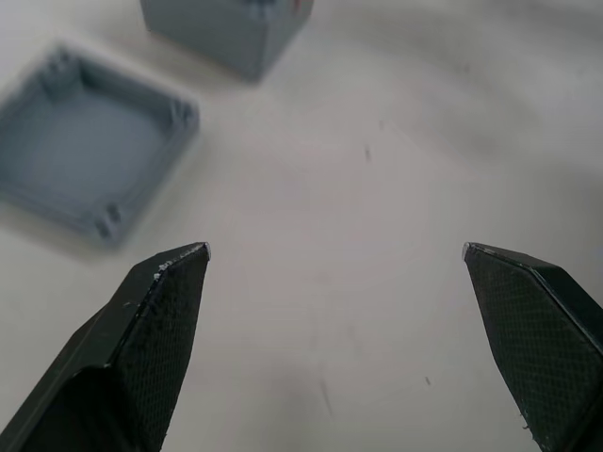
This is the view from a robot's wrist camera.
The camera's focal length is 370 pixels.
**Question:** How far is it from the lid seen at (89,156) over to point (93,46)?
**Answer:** Approximately 74 mm.

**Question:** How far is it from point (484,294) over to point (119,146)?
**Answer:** Approximately 170 mm.

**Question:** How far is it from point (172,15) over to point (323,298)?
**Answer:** Approximately 174 mm.

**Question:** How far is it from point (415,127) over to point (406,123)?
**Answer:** Approximately 6 mm.

